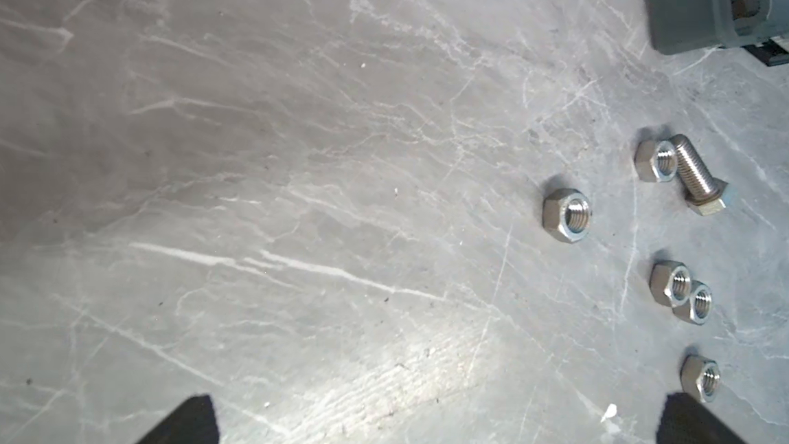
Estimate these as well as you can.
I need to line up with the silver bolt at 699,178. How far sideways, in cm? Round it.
Right: 16 centimetres
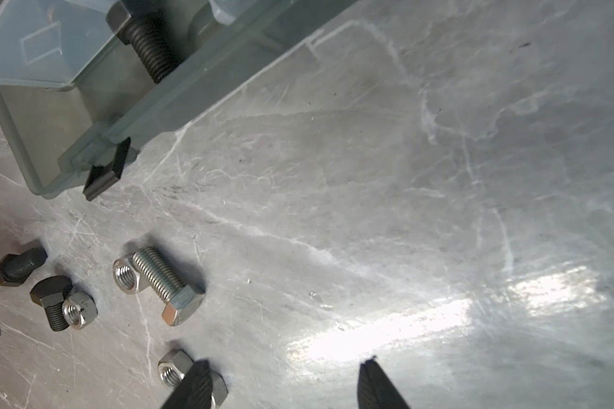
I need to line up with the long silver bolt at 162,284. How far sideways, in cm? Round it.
Left: 8 centimetres
